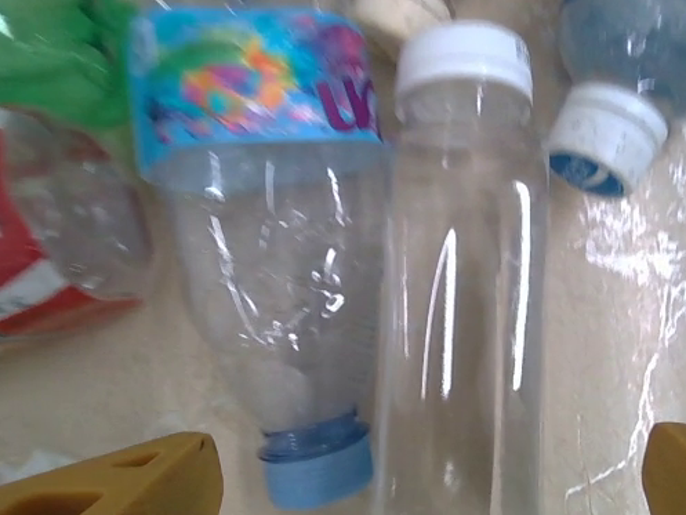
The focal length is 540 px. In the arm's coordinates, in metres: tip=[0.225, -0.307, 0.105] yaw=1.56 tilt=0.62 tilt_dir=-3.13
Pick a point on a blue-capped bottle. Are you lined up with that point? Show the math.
Blue-capped bottle: at (260, 147)
Going straight down, the gripper lands at: (429, 399)
Offset right in the image ≈ -0.046 m
Offset up in the image ≈ 0.070 m
Image right, in the arm's axes = (cos(yaw), sin(yaw)) = (cos(1.56), sin(1.56)) = (0.011, 1.000)
Image up, in the arm's axes = (-sin(yaw), cos(yaw)) = (-1.000, 0.011)
Move = offset right × image right + offset up × image up = -0.046 × (0.011, 1.000) + 0.070 × (-1.000, 0.011) = (-0.071, -0.045) m
Goal = tip + move = (0.225, -0.307) + (-0.071, -0.045) = (0.154, -0.352) m
Distance to move = √((-0.071)² + (-0.045)²) = 0.084 m
Lined up (within 0.02 m)? 0.084 ≥ 0.02, so no
